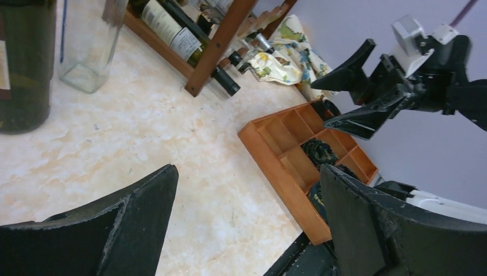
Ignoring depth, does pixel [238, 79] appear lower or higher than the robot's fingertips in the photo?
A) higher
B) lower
A) higher
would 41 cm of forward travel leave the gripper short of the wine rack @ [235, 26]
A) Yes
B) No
B) No
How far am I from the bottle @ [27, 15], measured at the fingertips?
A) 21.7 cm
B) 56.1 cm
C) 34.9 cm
A) 21.7 cm
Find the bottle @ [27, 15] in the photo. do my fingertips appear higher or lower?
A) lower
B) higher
A) lower
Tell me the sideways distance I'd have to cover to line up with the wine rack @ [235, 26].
1.9 cm left.
